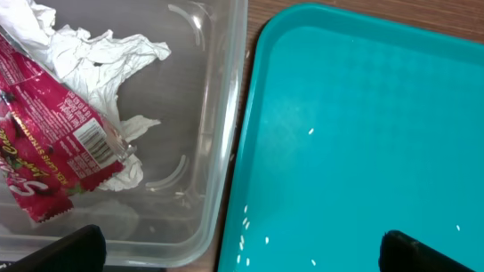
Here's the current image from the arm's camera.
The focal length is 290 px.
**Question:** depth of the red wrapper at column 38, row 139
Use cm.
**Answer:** Its depth is about 18.0 centimetres.

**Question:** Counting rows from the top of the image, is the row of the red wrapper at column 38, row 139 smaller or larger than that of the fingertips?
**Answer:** The row number is smaller for the red wrapper at column 38, row 139.

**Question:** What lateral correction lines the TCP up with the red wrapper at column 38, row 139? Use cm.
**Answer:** Something like 12.8 centimetres left.

